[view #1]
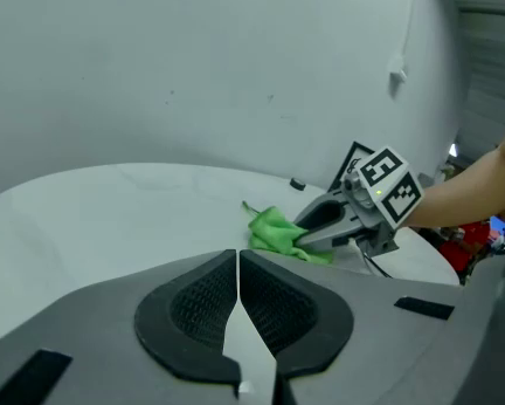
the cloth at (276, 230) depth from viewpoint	25 centimeters
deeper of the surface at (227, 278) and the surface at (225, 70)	the surface at (225, 70)
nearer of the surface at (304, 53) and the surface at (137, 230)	the surface at (137, 230)
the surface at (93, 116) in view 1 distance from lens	27 centimeters
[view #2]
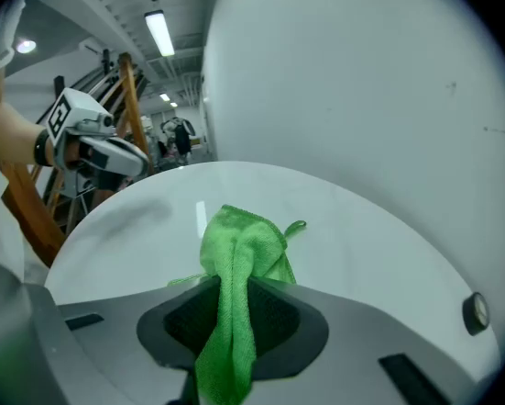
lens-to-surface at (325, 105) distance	28 centimeters
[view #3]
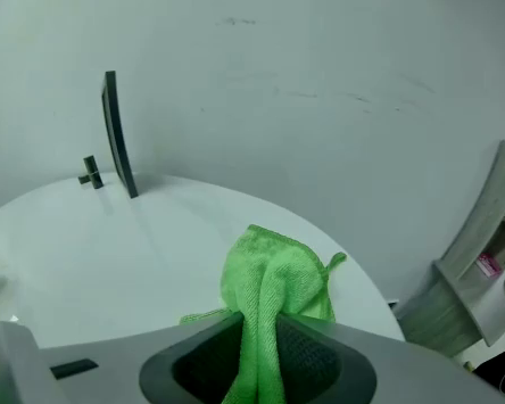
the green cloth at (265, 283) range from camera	11 centimeters
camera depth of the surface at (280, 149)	38 centimeters
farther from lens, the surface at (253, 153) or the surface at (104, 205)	the surface at (253, 153)
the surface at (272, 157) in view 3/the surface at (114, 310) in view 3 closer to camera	the surface at (114, 310) in view 3
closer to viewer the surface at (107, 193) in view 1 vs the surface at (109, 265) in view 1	the surface at (109, 265) in view 1
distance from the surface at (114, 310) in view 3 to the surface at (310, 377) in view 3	16 centimeters
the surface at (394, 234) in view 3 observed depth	45 centimeters
